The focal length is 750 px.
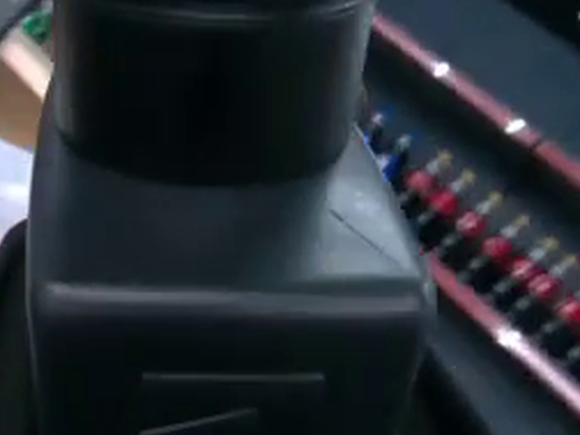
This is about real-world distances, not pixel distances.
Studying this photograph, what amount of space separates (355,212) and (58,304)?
0.097 ft

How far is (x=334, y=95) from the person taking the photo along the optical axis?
7.5cm

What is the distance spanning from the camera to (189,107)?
0.069m

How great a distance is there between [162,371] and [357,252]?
0.020 m

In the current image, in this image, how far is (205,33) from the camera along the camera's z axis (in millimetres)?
66

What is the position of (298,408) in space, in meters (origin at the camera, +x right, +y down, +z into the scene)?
(0.001, 0.017, 0.069)

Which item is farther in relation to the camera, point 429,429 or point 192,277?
point 429,429

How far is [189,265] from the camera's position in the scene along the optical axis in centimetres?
6.4

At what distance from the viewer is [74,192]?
0.070 m

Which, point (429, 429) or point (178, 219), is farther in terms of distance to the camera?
point (429, 429)

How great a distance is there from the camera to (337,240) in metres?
0.070

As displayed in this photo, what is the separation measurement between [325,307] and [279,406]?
0.035 ft

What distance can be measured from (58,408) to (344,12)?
4.4 centimetres

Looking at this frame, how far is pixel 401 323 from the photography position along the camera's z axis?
0.219 ft

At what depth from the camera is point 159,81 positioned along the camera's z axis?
2.67 inches

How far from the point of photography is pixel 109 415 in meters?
0.066

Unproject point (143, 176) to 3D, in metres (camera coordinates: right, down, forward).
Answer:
(-0.014, -0.004, 0.072)

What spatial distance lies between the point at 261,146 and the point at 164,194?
0.010 meters

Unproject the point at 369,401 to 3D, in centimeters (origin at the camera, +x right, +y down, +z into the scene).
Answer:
(0.7, 1.7, 7.0)
